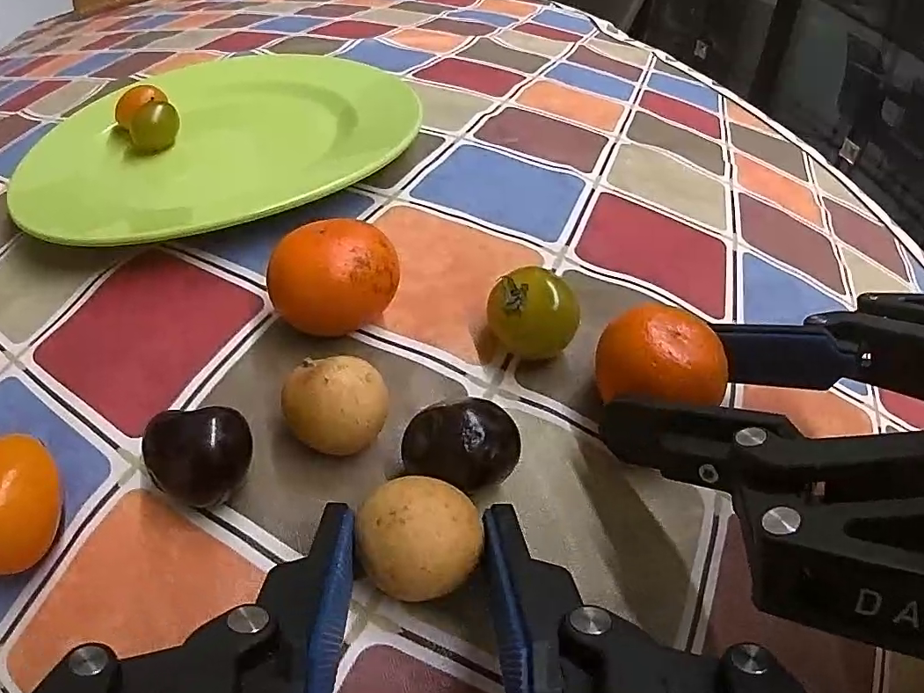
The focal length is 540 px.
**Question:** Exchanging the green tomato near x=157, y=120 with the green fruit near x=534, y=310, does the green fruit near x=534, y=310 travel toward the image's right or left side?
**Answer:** left

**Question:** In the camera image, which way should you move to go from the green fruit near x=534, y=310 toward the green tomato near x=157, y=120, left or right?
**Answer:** left

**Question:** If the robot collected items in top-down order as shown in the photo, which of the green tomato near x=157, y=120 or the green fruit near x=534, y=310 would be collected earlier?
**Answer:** the green tomato

